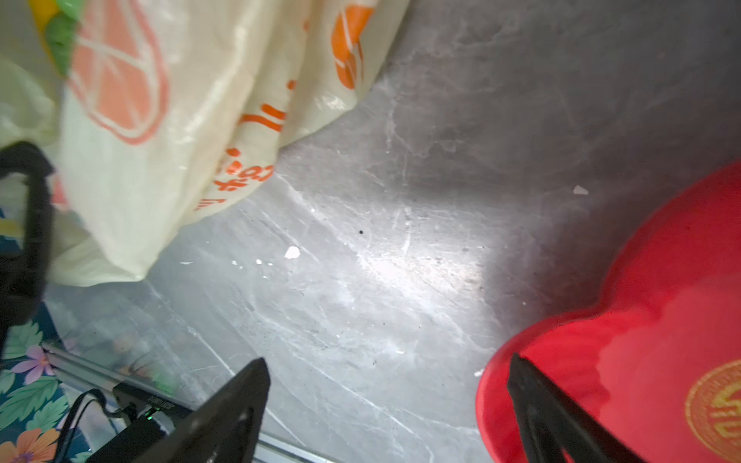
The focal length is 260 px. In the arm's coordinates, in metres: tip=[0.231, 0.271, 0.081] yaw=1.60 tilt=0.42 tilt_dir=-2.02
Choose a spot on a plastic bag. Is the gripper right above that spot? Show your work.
Plastic bag: at (199, 84)
Where the gripper would land: (427, 282)
Error right in the image ≈ -0.052 m
Error up in the image ≈ 0.092 m
Image right, in the arm's axes = (cos(yaw), sin(yaw)) = (cos(1.60), sin(1.60)) = (-0.029, 1.000)
Image up, in the arm's axes = (-sin(yaw), cos(yaw)) = (-1.000, -0.029)
Move = error right × image right + error up × image up = -0.052 × (-0.029, 1.000) + 0.092 × (-1.000, -0.029) = (-0.090, -0.055) m
New position = tip + move = (0.231, 0.271) + (-0.090, -0.055) = (0.141, 0.216) m
Length of the move = √((-0.090)² + (-0.055)²) = 0.105 m
Lined up (within 0.02 m)? 0.105 ≥ 0.02, so no
